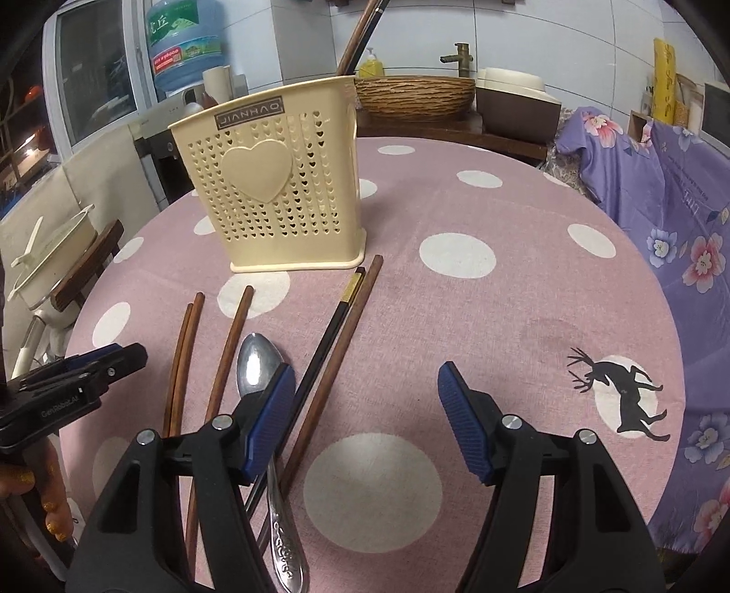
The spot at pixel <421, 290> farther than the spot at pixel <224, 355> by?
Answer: Approx. 3.5 cm
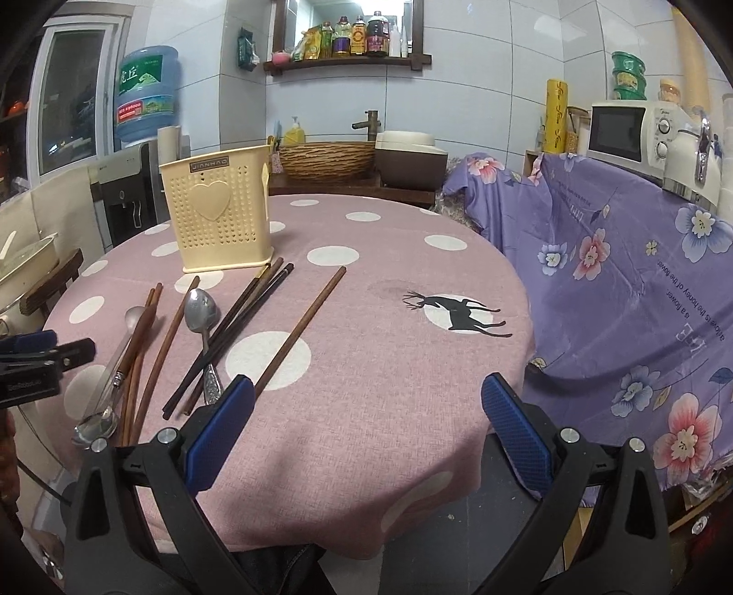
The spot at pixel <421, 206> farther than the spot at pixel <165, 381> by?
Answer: Approx. 69.0 cm
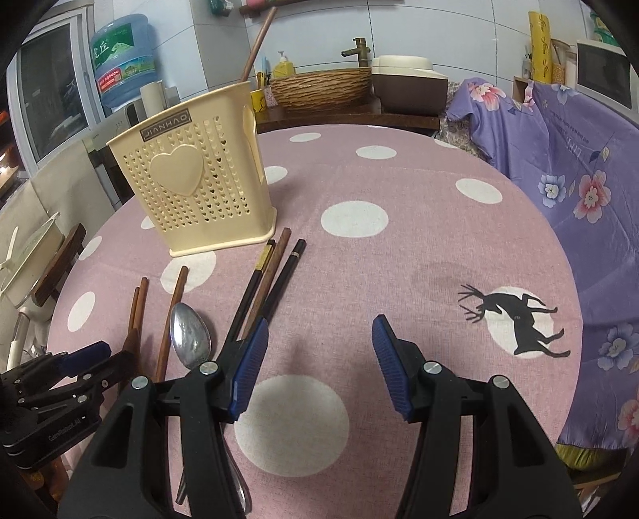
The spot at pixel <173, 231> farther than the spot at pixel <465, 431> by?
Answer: Approx. 13.2 cm
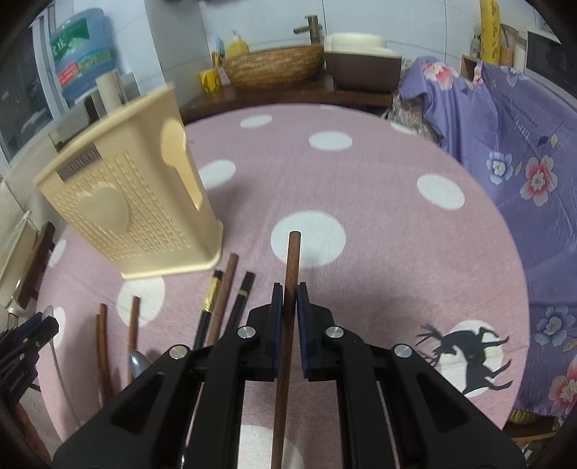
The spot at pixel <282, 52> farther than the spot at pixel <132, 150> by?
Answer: Approx. 40.4 cm
